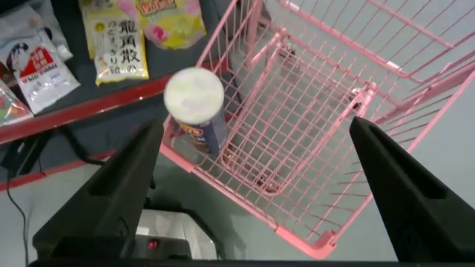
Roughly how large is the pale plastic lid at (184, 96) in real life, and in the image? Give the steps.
Actual span ≈ 6.5 cm
Endpoints: (164, 96), (223, 96)
Span in the image = 223 - 164 = 59 px
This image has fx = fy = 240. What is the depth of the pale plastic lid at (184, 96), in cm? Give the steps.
Distance from the camera = focal length * actual span / span in the image = 240 * 6.5 / 59 = 26.4 cm
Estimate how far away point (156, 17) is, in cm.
51.3
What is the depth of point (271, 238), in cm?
106.3
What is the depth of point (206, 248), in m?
0.854
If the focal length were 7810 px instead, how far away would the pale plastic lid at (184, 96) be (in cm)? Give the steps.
Distance from the camera = focal length * actual span / span in the image = 7810 * 6.5 / 59 = 860.4 cm
